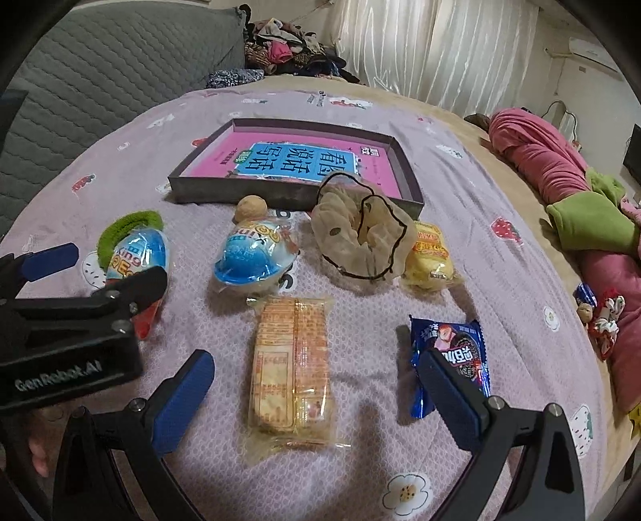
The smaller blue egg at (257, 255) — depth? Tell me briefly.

Close to 15.1 cm.

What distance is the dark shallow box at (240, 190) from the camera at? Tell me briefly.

The dark shallow box at (240, 190) sits about 25.0 cm away.

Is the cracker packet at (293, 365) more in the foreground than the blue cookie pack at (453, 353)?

yes

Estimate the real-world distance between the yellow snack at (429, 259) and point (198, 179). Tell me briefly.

The distance is about 25.2 cm.

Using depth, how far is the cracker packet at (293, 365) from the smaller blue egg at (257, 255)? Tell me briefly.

The distance is about 7.2 cm.

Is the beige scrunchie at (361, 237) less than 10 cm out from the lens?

no

